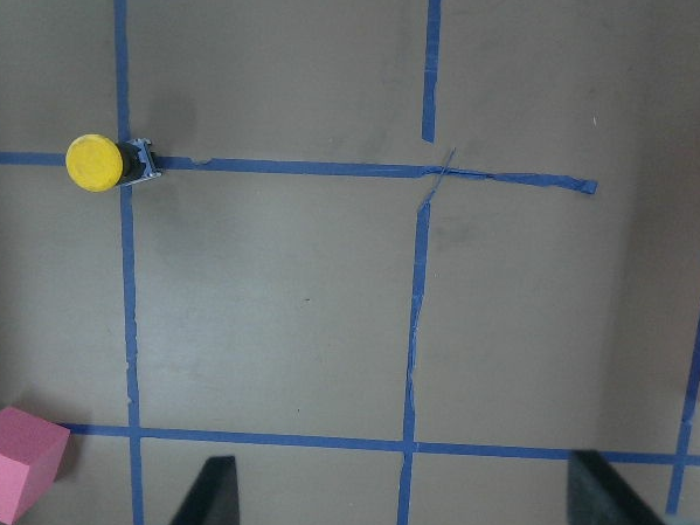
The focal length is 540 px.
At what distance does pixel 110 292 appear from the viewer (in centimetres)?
46.2

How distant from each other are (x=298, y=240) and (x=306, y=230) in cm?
1.0

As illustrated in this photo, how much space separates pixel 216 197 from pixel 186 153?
0.041 m

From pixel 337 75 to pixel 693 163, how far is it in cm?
28.6

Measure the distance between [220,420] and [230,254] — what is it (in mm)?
149

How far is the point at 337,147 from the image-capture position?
43.2 centimetres

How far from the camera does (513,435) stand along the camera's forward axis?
46.5 centimetres

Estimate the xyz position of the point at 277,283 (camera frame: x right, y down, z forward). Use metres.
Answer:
(-0.060, 0.018, 0.453)

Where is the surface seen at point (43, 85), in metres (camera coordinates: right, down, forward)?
(-0.244, -0.141, 0.436)

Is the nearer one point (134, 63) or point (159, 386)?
point (134, 63)

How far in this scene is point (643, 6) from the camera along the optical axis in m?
0.402

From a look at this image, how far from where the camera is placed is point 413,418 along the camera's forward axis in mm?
467

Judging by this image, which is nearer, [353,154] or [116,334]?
[353,154]

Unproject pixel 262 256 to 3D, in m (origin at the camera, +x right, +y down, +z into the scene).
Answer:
(-0.072, -0.005, 0.450)

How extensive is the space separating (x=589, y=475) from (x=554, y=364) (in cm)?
34.3

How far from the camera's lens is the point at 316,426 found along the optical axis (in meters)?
0.473

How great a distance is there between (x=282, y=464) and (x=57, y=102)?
35.6 centimetres

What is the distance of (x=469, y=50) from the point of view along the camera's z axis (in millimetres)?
414

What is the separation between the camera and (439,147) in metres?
0.427

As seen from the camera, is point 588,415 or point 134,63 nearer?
point 134,63

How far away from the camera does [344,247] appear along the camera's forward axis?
0.445 m
